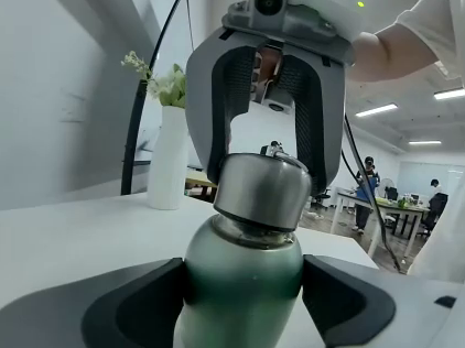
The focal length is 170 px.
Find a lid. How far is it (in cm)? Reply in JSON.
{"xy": [262, 191], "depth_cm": 8.3}
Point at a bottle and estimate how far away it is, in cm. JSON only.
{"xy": [244, 257], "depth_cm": 8.3}
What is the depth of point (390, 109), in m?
3.861
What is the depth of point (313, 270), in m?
0.091
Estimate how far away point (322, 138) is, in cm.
9.5
